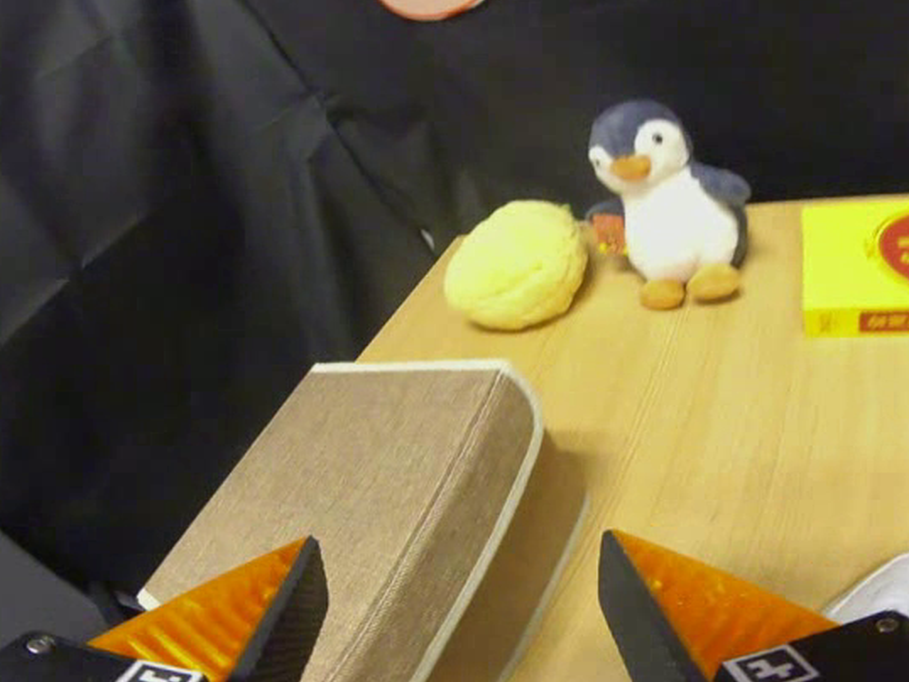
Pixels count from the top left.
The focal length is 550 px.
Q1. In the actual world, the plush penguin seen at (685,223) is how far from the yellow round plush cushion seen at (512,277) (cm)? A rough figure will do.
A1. 20 cm

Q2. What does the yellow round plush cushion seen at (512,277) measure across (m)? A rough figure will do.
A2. 0.15 m

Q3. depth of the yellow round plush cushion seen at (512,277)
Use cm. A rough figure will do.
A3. 62 cm

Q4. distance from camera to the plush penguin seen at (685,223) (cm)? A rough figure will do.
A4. 55 cm

